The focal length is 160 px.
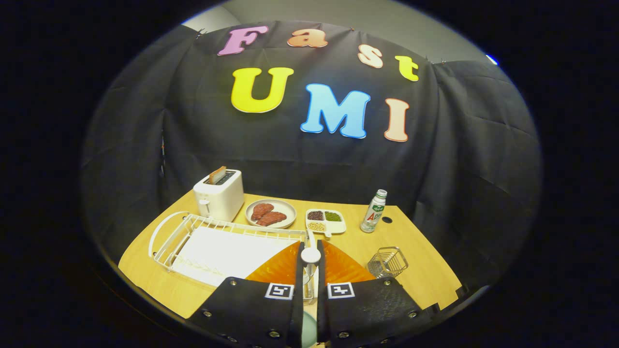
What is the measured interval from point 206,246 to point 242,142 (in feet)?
1.998

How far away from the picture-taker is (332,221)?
60.5cm

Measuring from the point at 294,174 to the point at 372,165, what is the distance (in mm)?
468

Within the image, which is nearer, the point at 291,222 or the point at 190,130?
the point at 291,222

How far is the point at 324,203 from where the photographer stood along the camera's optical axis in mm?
773

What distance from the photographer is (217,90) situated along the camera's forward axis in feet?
2.046

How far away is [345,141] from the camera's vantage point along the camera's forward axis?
0.842 metres

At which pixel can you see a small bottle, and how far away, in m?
(374, 210), 0.533 m

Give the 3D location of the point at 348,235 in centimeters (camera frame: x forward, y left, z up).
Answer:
(55.3, -13.2, -23.8)

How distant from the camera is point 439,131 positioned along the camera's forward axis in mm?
813

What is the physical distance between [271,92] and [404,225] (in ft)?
3.320

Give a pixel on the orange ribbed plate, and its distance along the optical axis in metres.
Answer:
[280,268], 0.090 metres

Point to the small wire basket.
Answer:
(387,261)

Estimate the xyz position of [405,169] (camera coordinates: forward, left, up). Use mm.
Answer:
(945, -624, 85)

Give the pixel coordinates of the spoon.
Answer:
[310,255]

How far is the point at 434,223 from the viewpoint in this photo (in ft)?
2.614

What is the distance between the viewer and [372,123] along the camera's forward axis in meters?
0.827

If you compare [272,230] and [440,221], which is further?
[440,221]

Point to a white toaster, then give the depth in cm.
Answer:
(219,194), 43.4 cm

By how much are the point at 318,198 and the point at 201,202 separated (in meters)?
0.648

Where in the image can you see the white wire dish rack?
[193, 232]

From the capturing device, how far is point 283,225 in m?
0.554

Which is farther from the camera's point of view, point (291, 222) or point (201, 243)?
point (291, 222)
